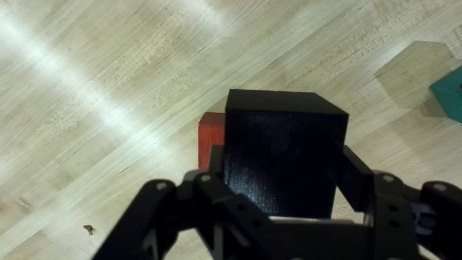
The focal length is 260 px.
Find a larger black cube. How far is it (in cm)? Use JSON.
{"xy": [286, 125], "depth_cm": 14.1}
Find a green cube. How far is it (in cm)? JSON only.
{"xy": [446, 89], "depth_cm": 25.7}
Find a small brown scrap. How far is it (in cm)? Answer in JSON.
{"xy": [87, 226], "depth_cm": 37.5}
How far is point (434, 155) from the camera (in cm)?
30.5
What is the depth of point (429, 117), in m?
0.293
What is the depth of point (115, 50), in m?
0.295
